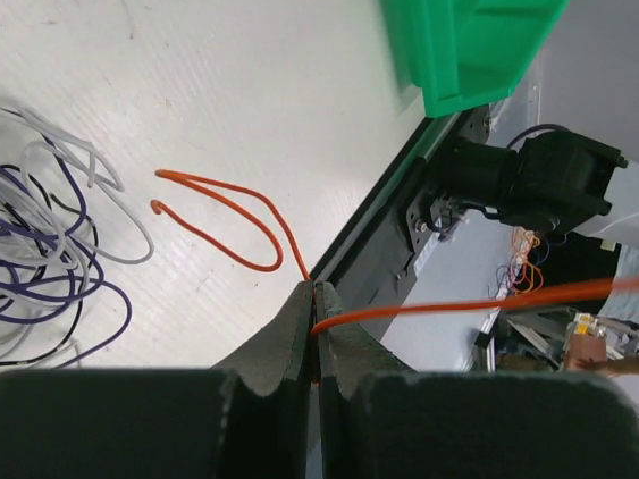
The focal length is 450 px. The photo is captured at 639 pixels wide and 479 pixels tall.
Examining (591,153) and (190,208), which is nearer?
(190,208)

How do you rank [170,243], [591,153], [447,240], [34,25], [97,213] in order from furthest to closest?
1. [447,240]
2. [591,153]
3. [170,243]
4. [97,213]
5. [34,25]

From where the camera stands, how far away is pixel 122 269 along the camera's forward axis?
8.40 inches

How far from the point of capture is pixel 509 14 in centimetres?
40.2

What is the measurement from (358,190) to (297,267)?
84 mm

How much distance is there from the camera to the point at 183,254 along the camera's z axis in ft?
0.79

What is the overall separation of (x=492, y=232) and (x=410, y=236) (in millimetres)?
312

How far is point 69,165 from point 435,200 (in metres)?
0.35

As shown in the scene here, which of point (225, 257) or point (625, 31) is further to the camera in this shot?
point (625, 31)

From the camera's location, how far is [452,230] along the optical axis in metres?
0.56

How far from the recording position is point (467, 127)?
1.574ft

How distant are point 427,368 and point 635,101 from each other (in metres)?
0.48

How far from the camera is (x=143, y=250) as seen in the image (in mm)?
220

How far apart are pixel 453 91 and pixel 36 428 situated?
14.53 inches

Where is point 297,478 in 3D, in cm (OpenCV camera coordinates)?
(-0.3, 3.7, 6.9)

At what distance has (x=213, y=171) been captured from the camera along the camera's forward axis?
0.24 metres

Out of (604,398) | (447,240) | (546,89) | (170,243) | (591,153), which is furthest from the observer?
(546,89)

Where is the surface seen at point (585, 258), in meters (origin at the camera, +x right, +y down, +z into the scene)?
(0.592, 0.042, 0.987)

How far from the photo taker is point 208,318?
269 mm

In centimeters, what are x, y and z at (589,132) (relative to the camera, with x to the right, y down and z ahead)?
(43.1, -17.1, 70.5)

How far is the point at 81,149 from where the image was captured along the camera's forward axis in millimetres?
181

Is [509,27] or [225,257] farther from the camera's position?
[509,27]

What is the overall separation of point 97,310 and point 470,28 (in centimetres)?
38.5
